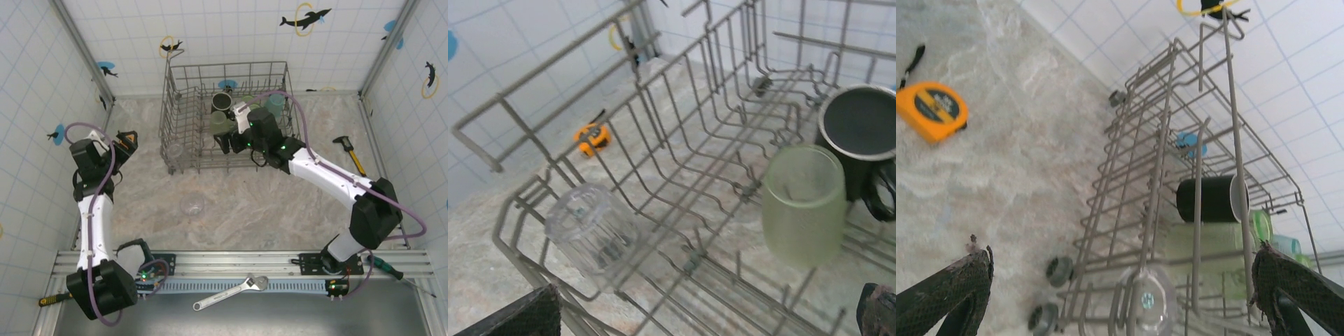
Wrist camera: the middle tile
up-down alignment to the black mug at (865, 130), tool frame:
up: 0.2 centimeters
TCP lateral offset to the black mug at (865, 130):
right: 13.9 centimeters
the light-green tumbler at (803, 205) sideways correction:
right: 6.9 centimeters
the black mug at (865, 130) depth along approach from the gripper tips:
19.6 centimeters
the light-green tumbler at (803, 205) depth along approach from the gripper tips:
12.5 centimeters
